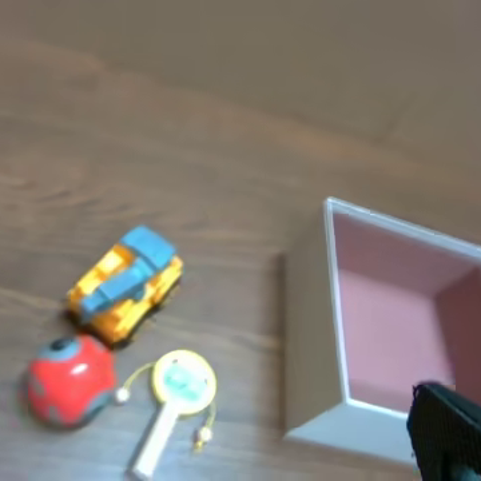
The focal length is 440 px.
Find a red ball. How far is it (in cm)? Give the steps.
Position in the image: (72, 373)
Edges: (71, 337), (71, 426)
Apparent size = 426 - 337 = 89 px
Actual size ≈ 5.6 cm
Depth = focal length × actual size / apparent size = 440 × 5.6 / 89 = 27.7 cm
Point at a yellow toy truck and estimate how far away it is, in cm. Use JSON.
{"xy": [120, 293], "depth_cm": 27.8}
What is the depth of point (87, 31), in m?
0.55
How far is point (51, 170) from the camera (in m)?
0.44
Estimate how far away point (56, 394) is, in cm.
26.5
